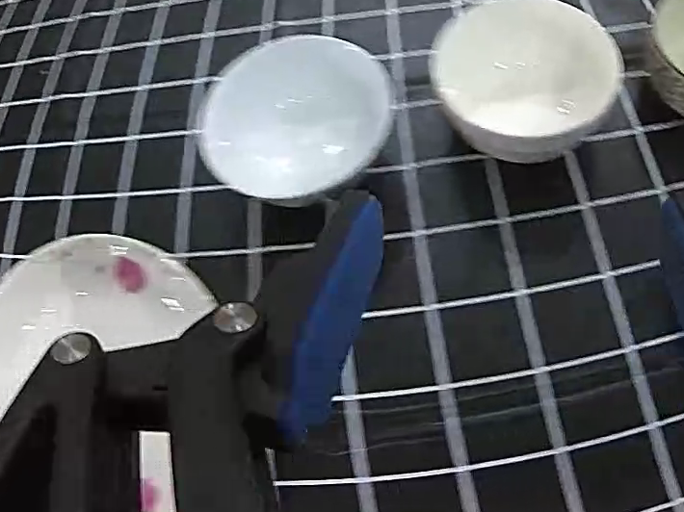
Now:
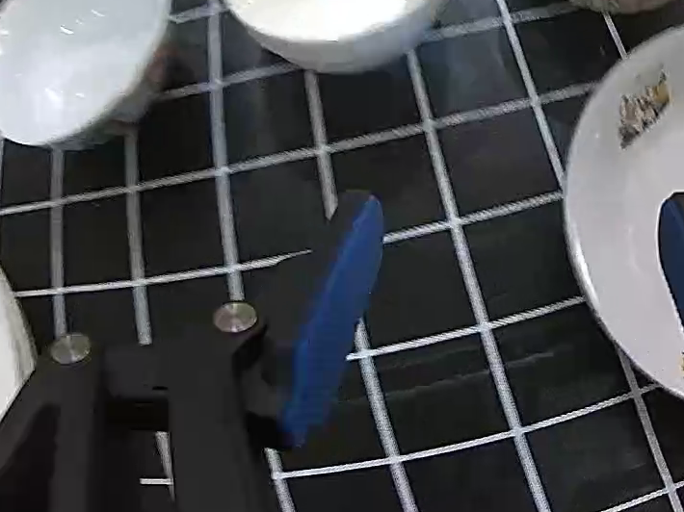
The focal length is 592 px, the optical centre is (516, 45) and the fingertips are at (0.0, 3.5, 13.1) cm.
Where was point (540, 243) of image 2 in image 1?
[660, 296]
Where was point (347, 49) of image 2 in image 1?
[542, 145]
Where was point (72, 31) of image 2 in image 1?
[286, 109]
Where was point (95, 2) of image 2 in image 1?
[306, 88]
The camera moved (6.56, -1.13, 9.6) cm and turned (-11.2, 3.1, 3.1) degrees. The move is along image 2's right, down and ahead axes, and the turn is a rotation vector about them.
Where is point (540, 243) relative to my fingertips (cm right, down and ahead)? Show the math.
In image 1: (660, 296)
Lens distortion: too large to triangulate
Depth by eye ~ 24.0 cm
Right of the camera ~ 1.0 cm
Down from the camera ~ 8.3 cm
From the fingertips = (right, down, depth) - fingertips = (1.0, 8.3, 24.0) - (0.0, 3.5, 13.1) = (1.0, 4.8, 10.9) cm
Between the fingers? no
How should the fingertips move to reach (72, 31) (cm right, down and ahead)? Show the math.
In image 1: (286, 109)
Lens distortion: too large to triangulate
Depth by eye ~ 24.5 cm
Right of the camera ~ -23.2 cm
Down from the camera ~ -0.8 cm
From the fingertips = (right, down, depth) - fingertips = (-23.2, -0.8, 24.5) - (0.0, 3.5, 13.1) = (-23.2, -4.3, 11.4) cm
Between the fingers? no
